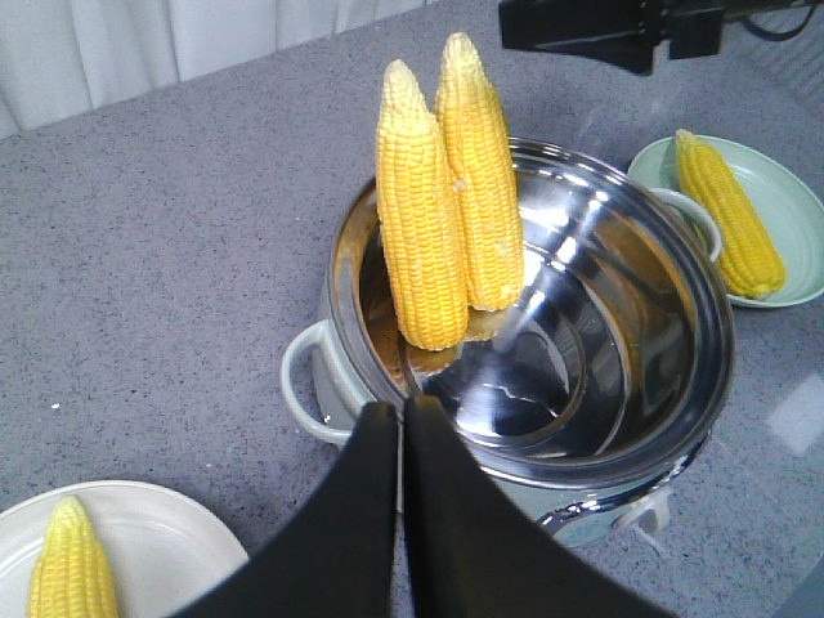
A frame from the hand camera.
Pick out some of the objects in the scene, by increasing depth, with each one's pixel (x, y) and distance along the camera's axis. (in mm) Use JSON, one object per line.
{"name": "yellow corn cob", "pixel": [71, 576], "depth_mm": 331}
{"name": "yellow corn cob", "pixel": [417, 210], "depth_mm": 365}
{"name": "yellow corn cob", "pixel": [469, 110], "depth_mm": 372}
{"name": "white plate", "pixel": [165, 550], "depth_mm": 374}
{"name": "silver metal pot", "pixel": [610, 370], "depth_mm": 440}
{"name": "yellow corn cob", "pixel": [749, 264], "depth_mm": 524}
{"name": "light green plate", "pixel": [792, 215], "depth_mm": 613}

